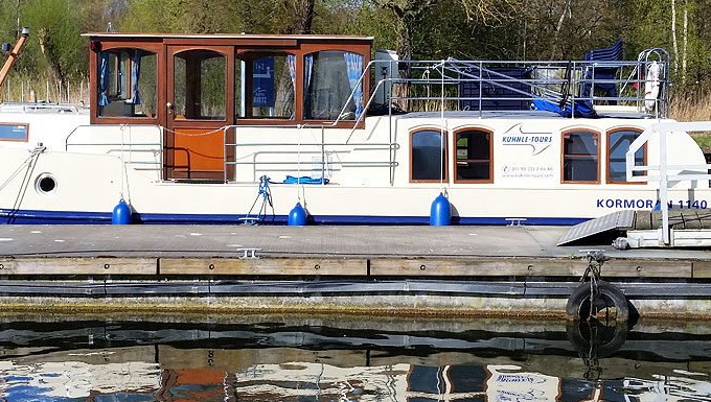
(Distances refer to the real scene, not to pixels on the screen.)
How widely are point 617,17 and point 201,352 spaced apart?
2937cm

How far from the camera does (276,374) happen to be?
32.5ft

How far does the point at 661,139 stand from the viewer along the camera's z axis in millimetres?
11725

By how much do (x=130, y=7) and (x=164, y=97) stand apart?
2179cm

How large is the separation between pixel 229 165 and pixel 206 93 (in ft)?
3.53

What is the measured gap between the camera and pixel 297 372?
9.97m

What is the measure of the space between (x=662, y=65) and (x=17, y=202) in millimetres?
9032

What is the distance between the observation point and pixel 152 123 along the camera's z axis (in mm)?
14886

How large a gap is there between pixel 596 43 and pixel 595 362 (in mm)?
26280

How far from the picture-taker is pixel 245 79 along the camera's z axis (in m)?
15.0

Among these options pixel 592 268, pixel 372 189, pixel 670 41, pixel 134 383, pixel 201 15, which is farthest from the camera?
pixel 670 41

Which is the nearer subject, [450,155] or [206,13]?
[450,155]

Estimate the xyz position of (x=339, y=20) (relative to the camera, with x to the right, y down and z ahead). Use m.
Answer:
(-0.43, -4.84, 28.83)

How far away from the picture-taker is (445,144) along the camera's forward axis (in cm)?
1483

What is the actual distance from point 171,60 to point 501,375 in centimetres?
716

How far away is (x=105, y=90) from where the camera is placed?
15.0 meters

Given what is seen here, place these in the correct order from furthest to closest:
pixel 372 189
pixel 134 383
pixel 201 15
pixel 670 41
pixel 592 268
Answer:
pixel 670 41, pixel 201 15, pixel 372 189, pixel 592 268, pixel 134 383

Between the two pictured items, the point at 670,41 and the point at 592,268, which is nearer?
the point at 592,268

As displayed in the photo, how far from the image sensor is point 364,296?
38.6 feet

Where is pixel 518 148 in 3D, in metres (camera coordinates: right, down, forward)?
(2.21, -0.71, 14.79)

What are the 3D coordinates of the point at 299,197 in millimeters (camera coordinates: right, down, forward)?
(-762, -43, 14718)

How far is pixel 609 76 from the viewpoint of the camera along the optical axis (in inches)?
722

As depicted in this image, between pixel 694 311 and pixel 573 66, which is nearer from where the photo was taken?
pixel 694 311
